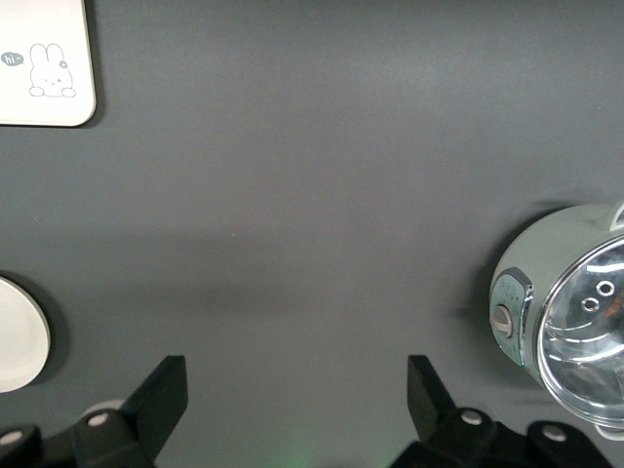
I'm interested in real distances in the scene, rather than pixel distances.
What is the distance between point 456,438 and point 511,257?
1.456 ft

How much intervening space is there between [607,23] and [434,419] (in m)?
0.56

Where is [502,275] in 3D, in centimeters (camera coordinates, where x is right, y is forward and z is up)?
(23.9, 47.6, -5.1)

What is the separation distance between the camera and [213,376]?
23.26 inches

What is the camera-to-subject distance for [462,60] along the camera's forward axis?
0.47 m

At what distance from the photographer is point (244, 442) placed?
623 millimetres

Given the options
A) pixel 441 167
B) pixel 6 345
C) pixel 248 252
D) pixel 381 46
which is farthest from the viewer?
pixel 6 345

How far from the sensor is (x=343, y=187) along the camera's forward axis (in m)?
0.51

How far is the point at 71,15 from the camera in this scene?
45.7cm

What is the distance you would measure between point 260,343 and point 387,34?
0.46m

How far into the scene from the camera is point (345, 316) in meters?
0.56

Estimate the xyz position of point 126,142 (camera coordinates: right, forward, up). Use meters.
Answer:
(-0.250, 0.498, 0.123)

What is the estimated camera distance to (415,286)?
546 millimetres

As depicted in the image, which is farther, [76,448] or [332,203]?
[332,203]

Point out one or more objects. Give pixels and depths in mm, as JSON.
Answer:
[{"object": "shiny steel pot", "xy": [576, 311], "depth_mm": 494}]

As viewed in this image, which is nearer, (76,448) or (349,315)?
(76,448)

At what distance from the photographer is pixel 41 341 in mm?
561

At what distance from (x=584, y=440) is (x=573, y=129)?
51.3cm
